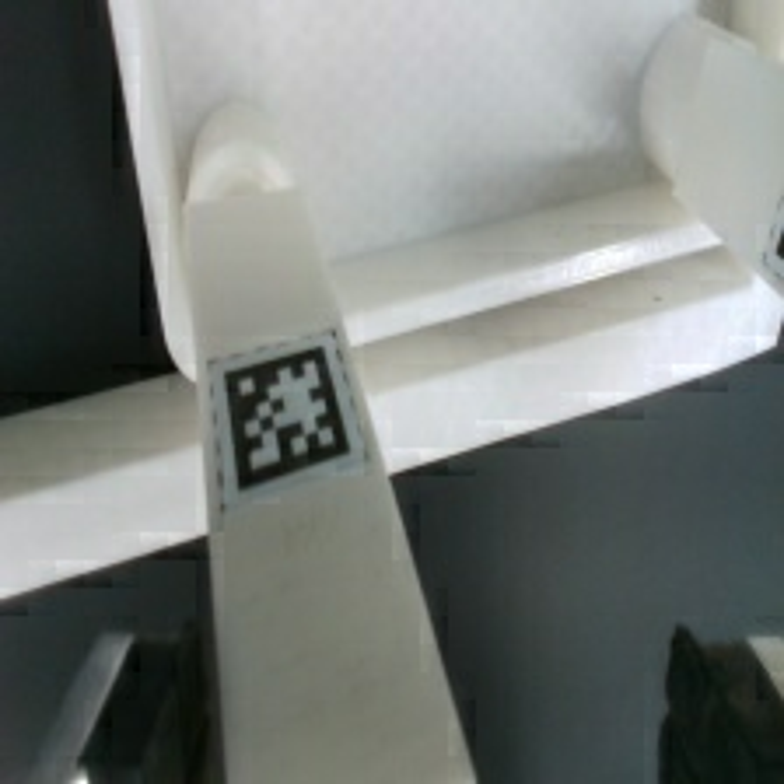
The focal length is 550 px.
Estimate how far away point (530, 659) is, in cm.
28.7
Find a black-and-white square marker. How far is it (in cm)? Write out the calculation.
Pixel: (285, 414)
Edge pixels: (219, 435), (351, 401)
Size in the image = √((351 - 219)² + (435 - 401)²) = 136 px
Real size ≈ 2.5 cm
Distance from the camera = focal length · real size / size in the image = 550 · 2.5 / 136 = 10.1 cm
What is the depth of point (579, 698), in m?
0.31
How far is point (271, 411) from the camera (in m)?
0.10
